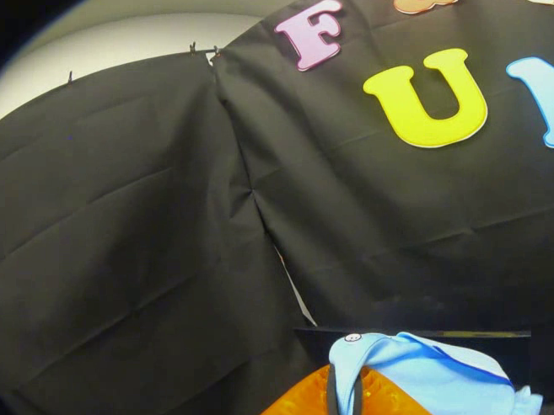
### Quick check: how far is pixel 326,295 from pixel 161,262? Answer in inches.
21.2 in

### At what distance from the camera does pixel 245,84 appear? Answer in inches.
38.2 in

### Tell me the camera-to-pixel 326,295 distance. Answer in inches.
33.8 in

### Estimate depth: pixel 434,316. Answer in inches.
27.6 in

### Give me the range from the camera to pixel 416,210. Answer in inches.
27.6 in

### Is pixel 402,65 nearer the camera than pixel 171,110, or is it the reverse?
pixel 402,65

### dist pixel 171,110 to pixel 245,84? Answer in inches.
11.5 in

